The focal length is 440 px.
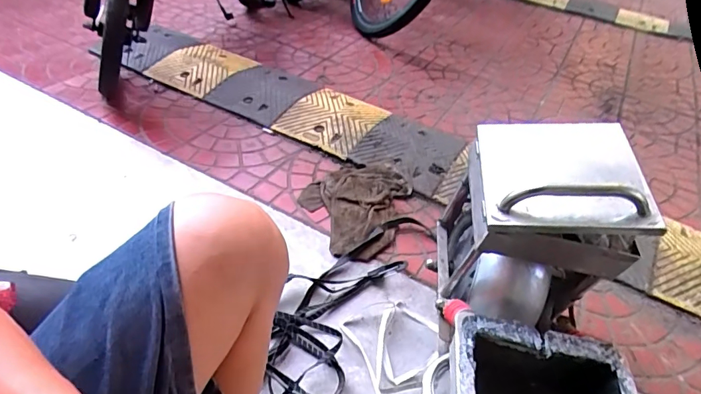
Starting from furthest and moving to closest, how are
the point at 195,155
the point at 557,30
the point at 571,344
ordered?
1. the point at 557,30
2. the point at 195,155
3. the point at 571,344

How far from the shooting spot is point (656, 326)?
889 mm

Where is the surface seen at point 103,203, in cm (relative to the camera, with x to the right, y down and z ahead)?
(-69.5, 2.0, 124.8)

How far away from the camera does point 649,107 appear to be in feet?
5.386

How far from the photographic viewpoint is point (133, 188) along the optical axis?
117.4 cm

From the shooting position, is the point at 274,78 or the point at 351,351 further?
the point at 274,78

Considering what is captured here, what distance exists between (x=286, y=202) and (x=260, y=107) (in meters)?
0.387

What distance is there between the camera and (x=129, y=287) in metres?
0.353

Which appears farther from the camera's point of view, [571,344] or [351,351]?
[351,351]

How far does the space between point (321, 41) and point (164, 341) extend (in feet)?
5.200

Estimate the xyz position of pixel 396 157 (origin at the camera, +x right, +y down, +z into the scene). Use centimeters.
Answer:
(12.3, -10.5, 117.9)

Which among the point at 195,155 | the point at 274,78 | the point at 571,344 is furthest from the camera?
the point at 274,78

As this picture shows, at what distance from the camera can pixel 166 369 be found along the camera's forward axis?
0.354 metres

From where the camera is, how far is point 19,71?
1317mm

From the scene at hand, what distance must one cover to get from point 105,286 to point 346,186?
0.734 metres

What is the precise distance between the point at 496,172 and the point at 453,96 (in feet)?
3.251

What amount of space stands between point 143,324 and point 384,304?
546 mm

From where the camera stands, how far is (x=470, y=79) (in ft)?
5.406

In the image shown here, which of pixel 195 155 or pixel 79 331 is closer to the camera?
pixel 79 331

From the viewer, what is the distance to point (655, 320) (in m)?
0.898

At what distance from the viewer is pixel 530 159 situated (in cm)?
63.5

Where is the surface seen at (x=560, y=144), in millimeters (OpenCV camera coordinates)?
(297, -74, 628)

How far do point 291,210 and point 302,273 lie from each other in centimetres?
19.3
